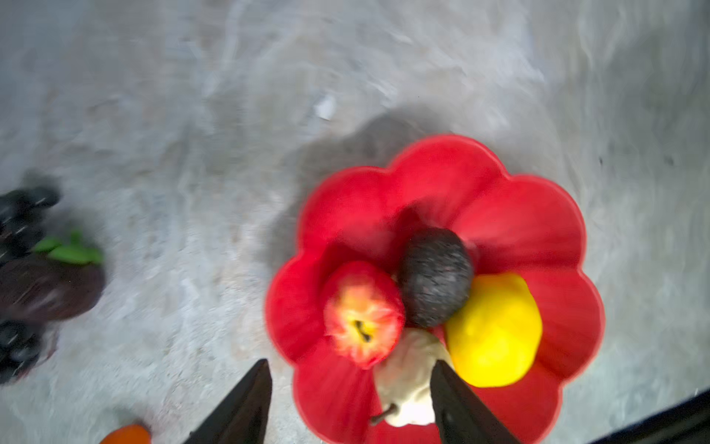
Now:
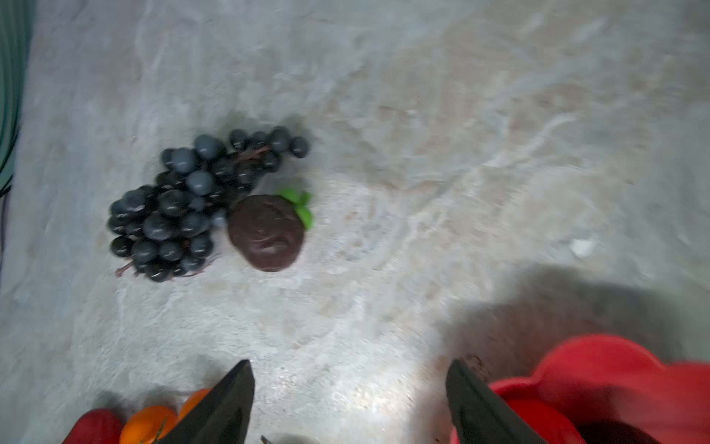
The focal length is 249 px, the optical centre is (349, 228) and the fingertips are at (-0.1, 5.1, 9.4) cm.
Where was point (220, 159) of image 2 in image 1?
out of view
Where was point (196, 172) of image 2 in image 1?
out of view
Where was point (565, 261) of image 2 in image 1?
[320, 130]
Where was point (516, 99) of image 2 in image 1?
[190, 17]
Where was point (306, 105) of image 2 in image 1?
[30, 155]
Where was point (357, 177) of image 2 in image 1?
[114, 185]
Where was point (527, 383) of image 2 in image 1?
[295, 261]
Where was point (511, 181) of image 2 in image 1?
[234, 94]
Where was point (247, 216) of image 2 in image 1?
out of view
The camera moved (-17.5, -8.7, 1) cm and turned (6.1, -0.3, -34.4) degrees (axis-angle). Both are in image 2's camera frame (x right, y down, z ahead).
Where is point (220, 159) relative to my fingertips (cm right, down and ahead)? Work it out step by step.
Match in image 1: out of view, so can't triangulate
Depth by eye ≈ 20.2 cm
Right of the camera ≈ -10.5 cm
Down from the camera ≈ -5.2 cm
Offset = (right, down, depth) - fingertips = (-10.5, -5.2, 20.2) - (-0.1, 5.1, 9.4) = (-10.4, -10.3, 10.8) cm
Would the fingertips close on that exact spot? no
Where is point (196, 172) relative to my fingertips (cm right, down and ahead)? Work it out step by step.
Match in image 1: out of view, so can't triangulate
Depth by eye ≈ 18.8 cm
Right of the camera ≈ -11.6 cm
Down from the camera ≈ -3.9 cm
Offset = (right, down, depth) - fingertips = (-11.6, -3.9, 18.8) - (-0.1, 5.1, 9.4) = (-11.5, -9.0, 9.4) cm
Would the fingertips close on that exact spot? no
